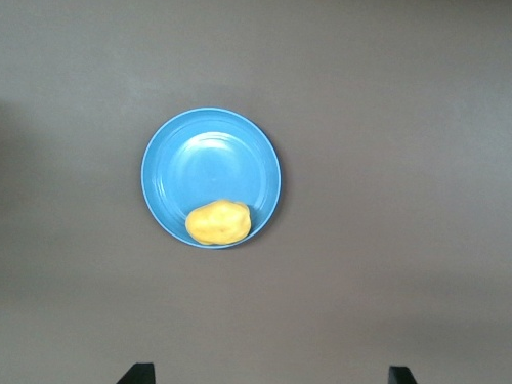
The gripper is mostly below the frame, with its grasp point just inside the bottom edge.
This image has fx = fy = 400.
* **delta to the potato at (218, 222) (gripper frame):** 4 inches left / 1 inch up / 15 inches forward
